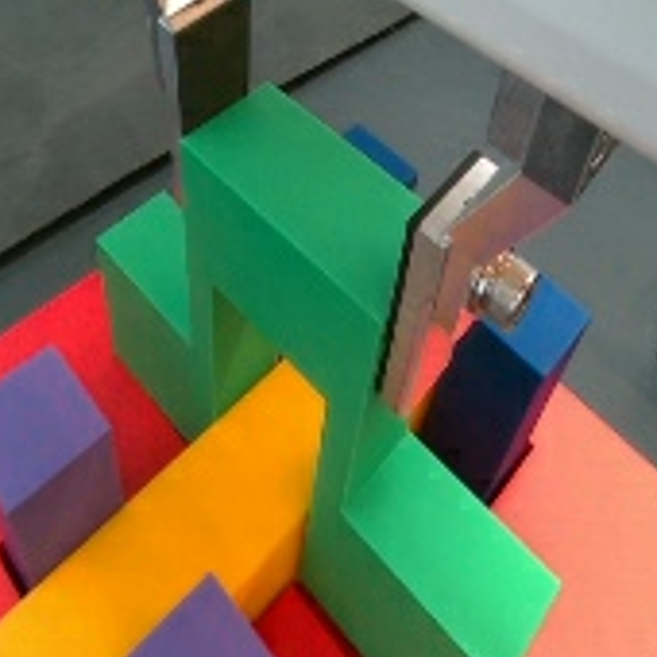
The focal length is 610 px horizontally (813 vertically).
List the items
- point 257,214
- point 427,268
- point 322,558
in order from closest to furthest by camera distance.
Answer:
point 427,268 → point 257,214 → point 322,558

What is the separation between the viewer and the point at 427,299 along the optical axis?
11.6 centimetres

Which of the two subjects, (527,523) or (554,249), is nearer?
(527,523)

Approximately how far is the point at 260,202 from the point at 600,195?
35.9 centimetres

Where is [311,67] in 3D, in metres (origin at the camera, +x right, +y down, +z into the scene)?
(-0.014, -0.145, 0.462)

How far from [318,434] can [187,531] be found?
0.05m

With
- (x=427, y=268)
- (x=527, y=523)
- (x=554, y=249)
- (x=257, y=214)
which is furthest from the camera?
(x=554, y=249)

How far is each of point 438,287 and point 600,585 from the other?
0.14 meters

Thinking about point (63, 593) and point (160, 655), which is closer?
point (160, 655)

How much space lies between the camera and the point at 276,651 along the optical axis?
0.18 metres

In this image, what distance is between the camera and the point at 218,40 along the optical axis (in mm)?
148

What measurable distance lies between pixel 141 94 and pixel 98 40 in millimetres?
33

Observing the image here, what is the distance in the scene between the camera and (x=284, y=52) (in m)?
0.44

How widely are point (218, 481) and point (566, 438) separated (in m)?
0.14

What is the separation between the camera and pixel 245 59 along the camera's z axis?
0.16 m

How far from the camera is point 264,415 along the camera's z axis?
0.635 feet

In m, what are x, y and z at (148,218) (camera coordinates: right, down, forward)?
(-0.067, -0.031, 0.222)

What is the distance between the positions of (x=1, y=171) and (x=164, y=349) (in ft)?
0.60

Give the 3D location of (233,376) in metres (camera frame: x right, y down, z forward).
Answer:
(-0.031, 0.012, 0.195)

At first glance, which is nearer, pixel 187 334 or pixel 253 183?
pixel 253 183

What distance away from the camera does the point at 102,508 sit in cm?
16.4

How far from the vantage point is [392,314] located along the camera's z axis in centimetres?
12.7

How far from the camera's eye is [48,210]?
0.34 metres
